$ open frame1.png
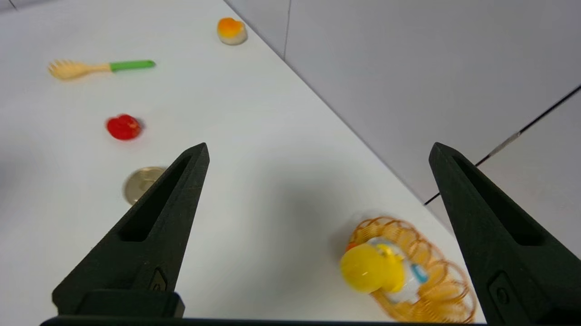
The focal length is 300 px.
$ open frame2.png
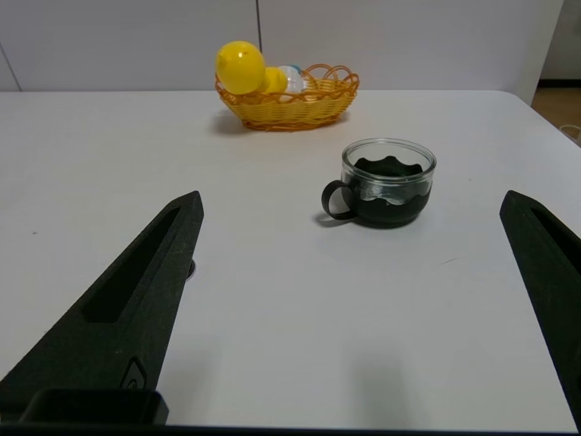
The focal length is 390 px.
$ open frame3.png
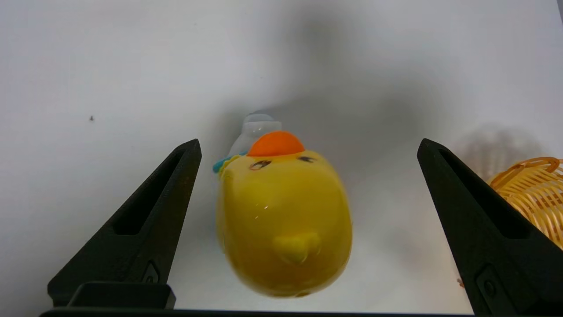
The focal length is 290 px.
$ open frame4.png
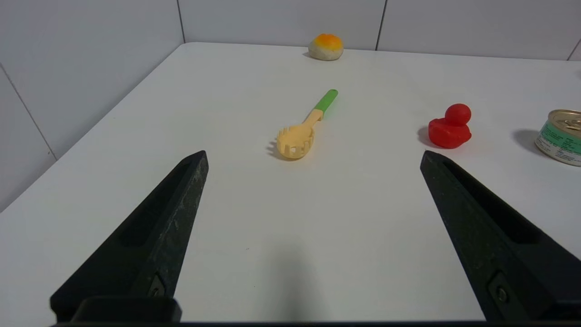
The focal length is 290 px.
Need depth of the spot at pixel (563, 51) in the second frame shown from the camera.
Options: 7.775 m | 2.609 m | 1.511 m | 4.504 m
2.609 m

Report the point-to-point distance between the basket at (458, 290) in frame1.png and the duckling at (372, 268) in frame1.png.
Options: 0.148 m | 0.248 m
0.148 m

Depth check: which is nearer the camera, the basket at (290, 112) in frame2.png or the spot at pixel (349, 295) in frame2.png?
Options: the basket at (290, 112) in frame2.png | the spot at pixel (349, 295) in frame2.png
the spot at pixel (349, 295) in frame2.png

